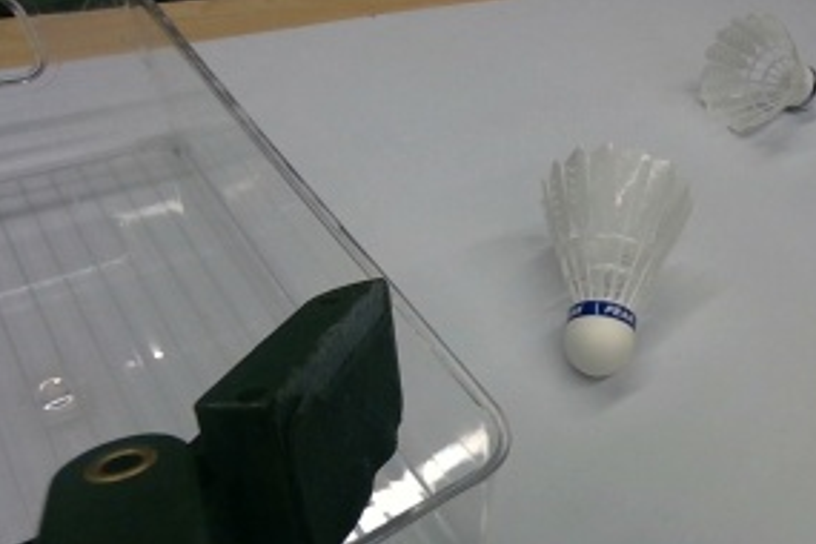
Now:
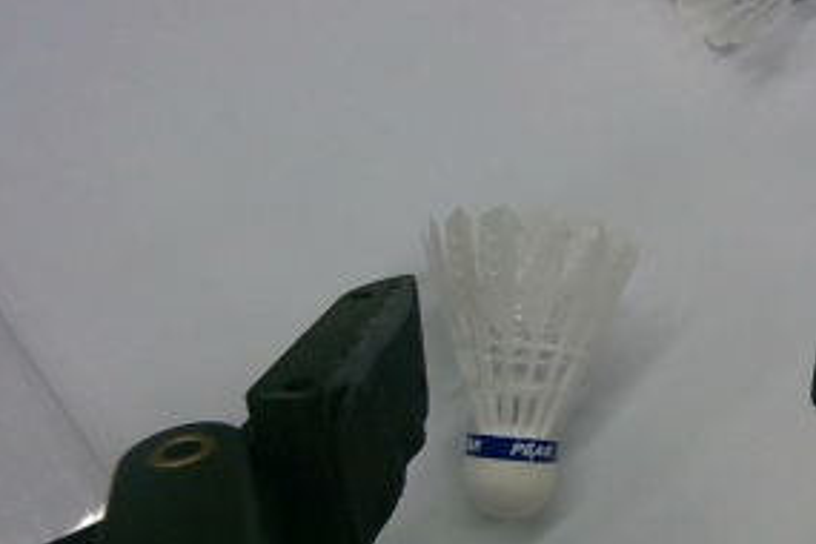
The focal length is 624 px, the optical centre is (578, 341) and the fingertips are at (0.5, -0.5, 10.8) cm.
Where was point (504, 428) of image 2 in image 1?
[599, 297]
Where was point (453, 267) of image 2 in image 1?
[570, 188]
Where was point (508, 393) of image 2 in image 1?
[602, 271]
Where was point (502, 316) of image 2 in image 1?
[605, 215]
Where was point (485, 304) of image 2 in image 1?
[592, 210]
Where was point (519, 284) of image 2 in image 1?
[617, 194]
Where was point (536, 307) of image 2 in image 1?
[628, 210]
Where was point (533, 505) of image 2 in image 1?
[614, 364]
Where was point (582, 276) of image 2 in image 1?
[658, 194]
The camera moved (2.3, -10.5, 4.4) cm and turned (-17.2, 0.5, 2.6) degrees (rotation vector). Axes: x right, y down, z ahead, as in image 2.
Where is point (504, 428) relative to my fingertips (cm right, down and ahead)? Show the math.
Same point in image 1: (599, 297)
Lens distortion: small
Corrected for the turn = (599, 297) rotated by (17.2, -0.5, -2.6) degrees = (588, 98)
Disparity in y = 98 − 428 = -330 px
Pixels from centre = 98 − 341 = -243 px
Depth = (focal length × move down − pixels from centre × move ahead) / disparity = (624 × (-10.5) − (-243) × 4.4) / (-330) = (-6552 − (-1069.2)) / (-330) = -5482.8 / (-330) = 16.6 cm
Right of the camera = (x − centre x) × depth / focal length = (504 − 578) × 16.6 / 624 = -2.0 cm
Down from the camera = (y − centre y) × depth / focal length = (428 − 341) × 16.6 / 624 = 2.3 cm
From the fingertips = (right, down, depth) − fingertips = (-2.0, 2.3, 16.6) − (0.5, -0.5, 10.8) = (-2.5, 2.8, 5.8) cm
Is that point where the fingertips would close? no
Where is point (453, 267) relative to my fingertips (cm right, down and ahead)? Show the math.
Same point in image 1: (570, 188)
Lens distortion: small
Corrected for the turn = (570, 188) rotated by (17.2, -0.5, -2.6) degrees = (551, -33)
Disparity in y = -33 − 267 = -300 px
Pixels from centre = -33 − 341 = -374 px
Depth = (focal length × move down − pixels from centre × move ahead) / disparity = (624 × (-10.5) − (-374) × 4.4) / (-300) = (-6552 − (-1645.6)) / (-300) = -4906.4 / (-300) = 16.4 cm
Right of the camera = (x − centre x) × depth / focal length = (453 − 578) × 16.4 / 624 = -3.3 cm
Down from the camera = (y − centre y) × depth / focal length = (267 − 341) × 16.4 / 624 = -1.9 cm
From the fingertips = (right, down, depth) − fingertips = (-3.3, -1.9, 16.4) − (0.5, -0.5, 10.8) = (-3.8, -1.4, 5.6) cm
Is that point where the fingertips would close? no
